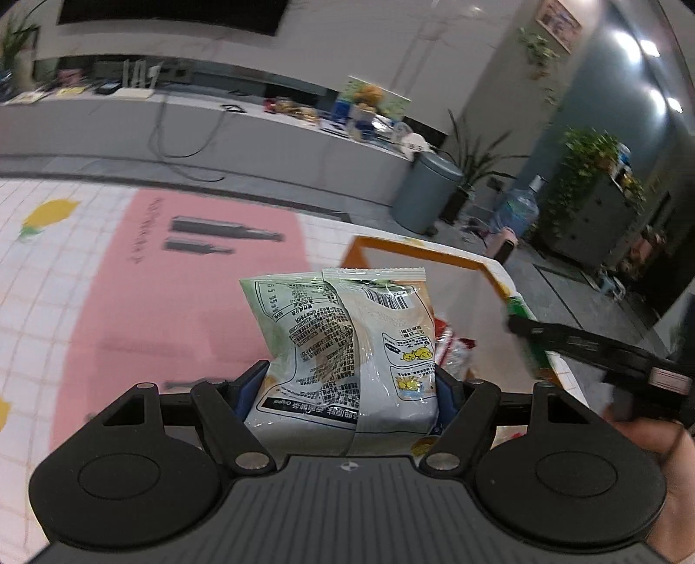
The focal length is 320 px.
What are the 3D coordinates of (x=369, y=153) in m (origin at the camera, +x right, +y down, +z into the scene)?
(0.092, -0.680, 1.504)

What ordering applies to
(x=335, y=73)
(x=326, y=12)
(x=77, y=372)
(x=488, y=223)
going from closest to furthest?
(x=77, y=372) → (x=326, y=12) → (x=335, y=73) → (x=488, y=223)

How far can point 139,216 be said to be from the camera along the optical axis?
1.301 ft

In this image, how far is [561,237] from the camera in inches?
92.67

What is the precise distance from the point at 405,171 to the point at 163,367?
1600mm

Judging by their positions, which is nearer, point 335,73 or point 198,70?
point 198,70

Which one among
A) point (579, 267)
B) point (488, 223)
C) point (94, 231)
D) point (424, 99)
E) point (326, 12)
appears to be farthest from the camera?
point (579, 267)

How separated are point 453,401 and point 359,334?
0.145ft

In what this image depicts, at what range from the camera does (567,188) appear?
7.080 feet

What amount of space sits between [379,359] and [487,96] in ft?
6.983

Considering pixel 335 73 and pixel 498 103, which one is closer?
pixel 335 73

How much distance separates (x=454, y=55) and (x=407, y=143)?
0.638 metres

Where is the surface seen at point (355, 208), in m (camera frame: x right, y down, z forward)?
(0.024, -0.420, 1.606)

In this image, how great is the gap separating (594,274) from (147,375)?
4.129m

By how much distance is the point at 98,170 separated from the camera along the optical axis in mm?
1032

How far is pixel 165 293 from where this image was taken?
331 millimetres

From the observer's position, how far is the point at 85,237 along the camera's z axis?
327mm

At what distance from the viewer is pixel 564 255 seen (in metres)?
2.596

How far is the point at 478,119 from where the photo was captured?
1.745 meters

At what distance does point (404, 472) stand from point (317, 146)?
1.544 meters

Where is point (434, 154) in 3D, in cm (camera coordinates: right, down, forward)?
(43.3, -71.2, 154.2)

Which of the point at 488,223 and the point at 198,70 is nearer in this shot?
the point at 198,70

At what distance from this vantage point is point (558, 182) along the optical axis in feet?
7.272
